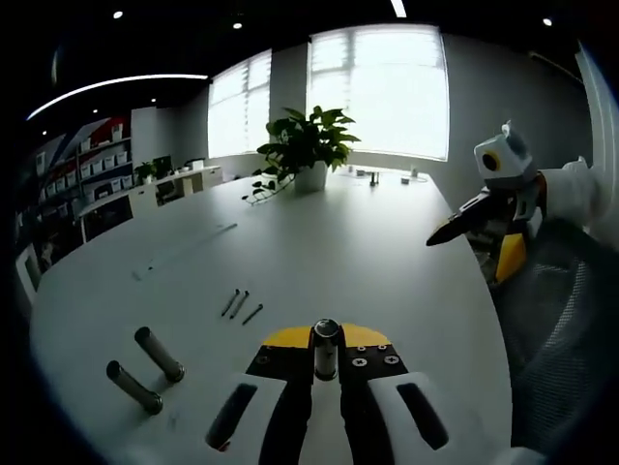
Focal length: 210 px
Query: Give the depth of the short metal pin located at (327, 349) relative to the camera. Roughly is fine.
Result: approx. 111 mm
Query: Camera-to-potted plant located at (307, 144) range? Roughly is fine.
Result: approx. 721 mm
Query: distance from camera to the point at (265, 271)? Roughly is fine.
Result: approx. 316 mm
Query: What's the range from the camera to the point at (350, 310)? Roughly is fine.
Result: approx. 242 mm
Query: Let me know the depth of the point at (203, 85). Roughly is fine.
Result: approx. 2882 mm
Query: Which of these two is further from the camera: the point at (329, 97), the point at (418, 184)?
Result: the point at (329, 97)
